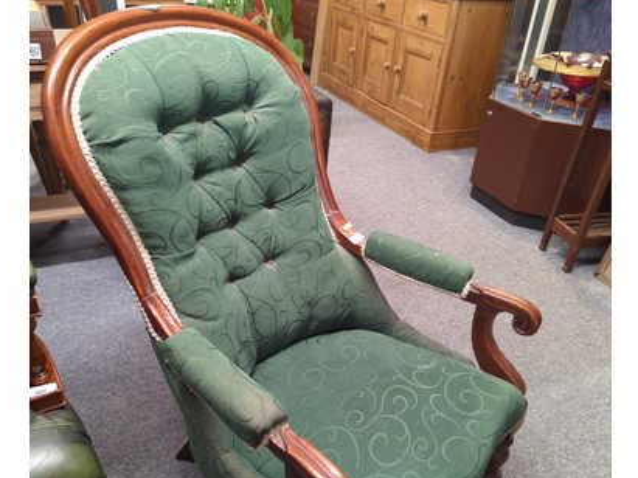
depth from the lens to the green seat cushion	1.33 metres
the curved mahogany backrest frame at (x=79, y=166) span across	0.55 metres
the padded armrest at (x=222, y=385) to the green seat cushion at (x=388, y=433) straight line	0.32 metres
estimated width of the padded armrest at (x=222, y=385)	0.07 metres
